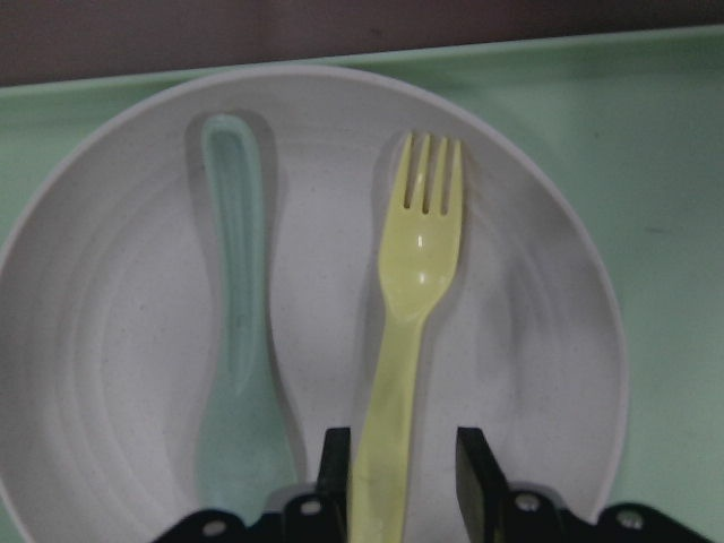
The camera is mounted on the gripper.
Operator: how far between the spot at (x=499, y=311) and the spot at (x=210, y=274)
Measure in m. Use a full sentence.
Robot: The distance from the spot at (x=499, y=311) to the spot at (x=210, y=274) is 0.099 m.
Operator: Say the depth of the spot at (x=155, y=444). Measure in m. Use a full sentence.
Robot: The spot at (x=155, y=444) is at a depth of 0.184 m.
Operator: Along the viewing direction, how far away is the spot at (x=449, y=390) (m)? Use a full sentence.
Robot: The spot at (x=449, y=390) appears at a camera distance of 0.183 m.
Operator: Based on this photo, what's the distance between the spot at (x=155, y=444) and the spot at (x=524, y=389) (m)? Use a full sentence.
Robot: A string stretched from the spot at (x=155, y=444) to the spot at (x=524, y=389) would measure 0.131 m.
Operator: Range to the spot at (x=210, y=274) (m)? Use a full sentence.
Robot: From the lens, the spot at (x=210, y=274) is about 0.177 m away.
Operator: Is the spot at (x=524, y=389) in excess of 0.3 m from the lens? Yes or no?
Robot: no
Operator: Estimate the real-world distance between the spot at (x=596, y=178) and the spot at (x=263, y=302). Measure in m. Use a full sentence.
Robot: Taking depth into account, the spot at (x=596, y=178) and the spot at (x=263, y=302) are 0.120 m apart.
